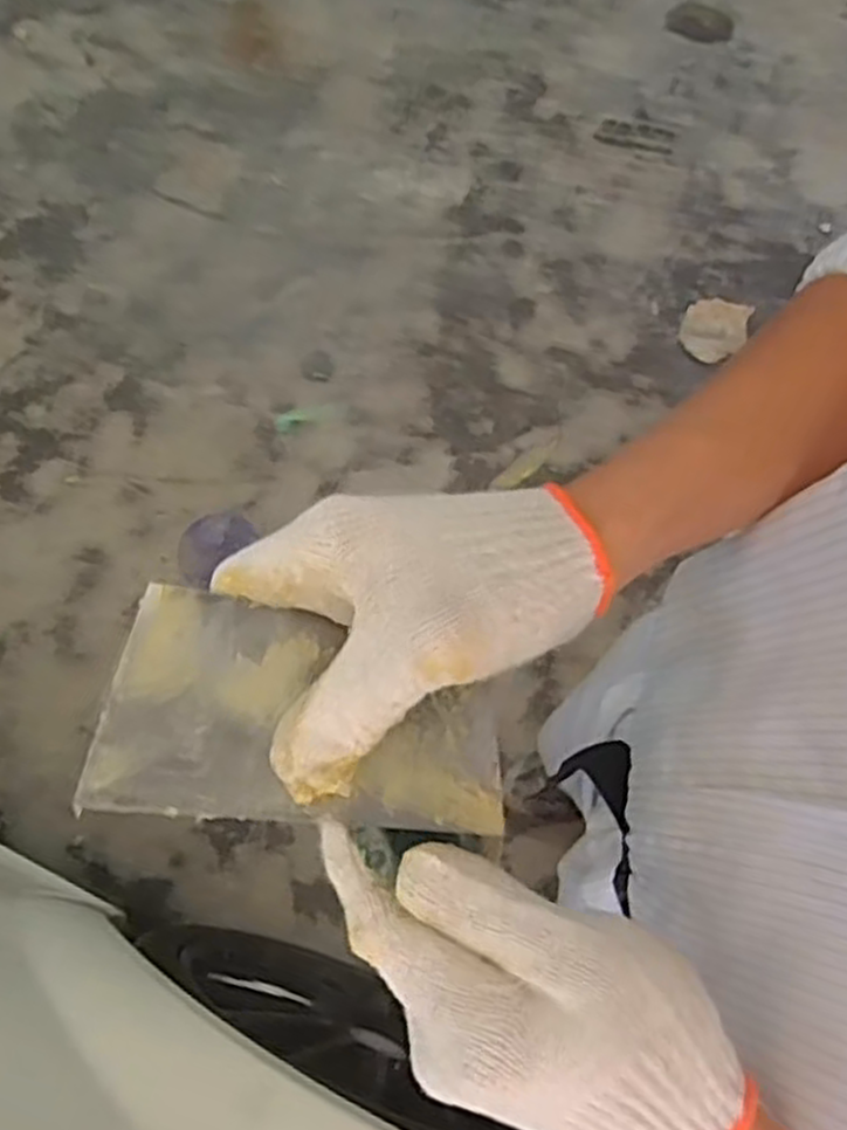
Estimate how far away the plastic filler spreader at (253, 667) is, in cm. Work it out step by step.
Opposite edges: (101, 708), (497, 727)
True size ≈ 13.3 cm
Apparent size = √((497 - 101)² + (727 - 708)²) = 396 px
Focal length ≈ 900 px
Distance from the camera = focal length × true size / apparent size = 900 × 13.3 / 396 = 30.2 cm
